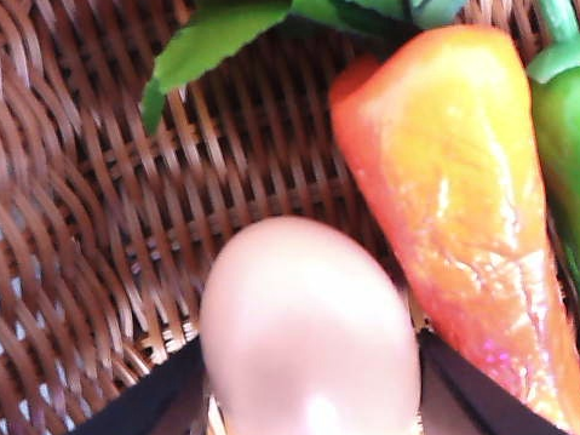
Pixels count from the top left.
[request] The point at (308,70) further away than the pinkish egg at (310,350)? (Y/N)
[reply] Y.
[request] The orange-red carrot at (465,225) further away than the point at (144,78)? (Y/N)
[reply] N.
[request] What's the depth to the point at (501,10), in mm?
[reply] Around 127 millimetres.
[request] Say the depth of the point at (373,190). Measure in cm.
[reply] Around 10.7 centimetres.
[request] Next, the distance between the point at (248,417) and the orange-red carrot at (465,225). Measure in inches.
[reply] Around 2.1 inches.
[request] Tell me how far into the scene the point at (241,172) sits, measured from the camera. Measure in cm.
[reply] Around 13.5 centimetres.
